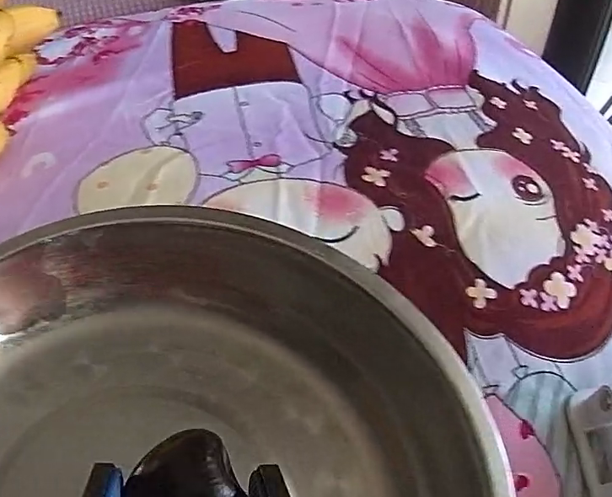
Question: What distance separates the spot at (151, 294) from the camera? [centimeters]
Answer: 19.5 cm.

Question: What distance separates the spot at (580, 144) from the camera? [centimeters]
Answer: 29.5 cm.

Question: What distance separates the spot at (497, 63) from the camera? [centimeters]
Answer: 34.9 cm.

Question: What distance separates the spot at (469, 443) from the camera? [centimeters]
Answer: 14.6 cm.

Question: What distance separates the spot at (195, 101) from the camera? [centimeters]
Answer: 29.4 cm.

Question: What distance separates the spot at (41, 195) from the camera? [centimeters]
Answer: 22.8 cm.

